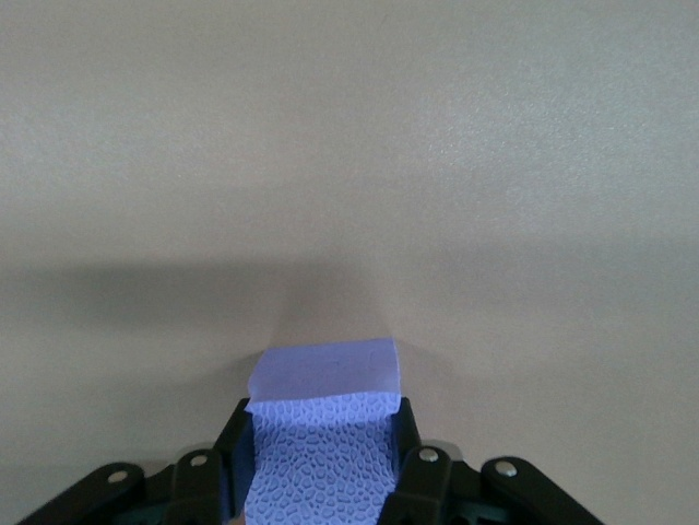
Under 5.7 centimeters from the camera, the purple block near (318,436)? Answer: no
What's the depth of the spot at (555,159) in this frame? Reply in plain English. Answer: About 18.5 centimeters.
What's the z-distance of the spot at (345,191) from the camera? Reply in plain English. Answer: About 18.8 centimeters.
Which one is more distant from the lens: the spot at (557,498) or the spot at (221,366)? Reply in plain English. Answer: My answer is the spot at (221,366).
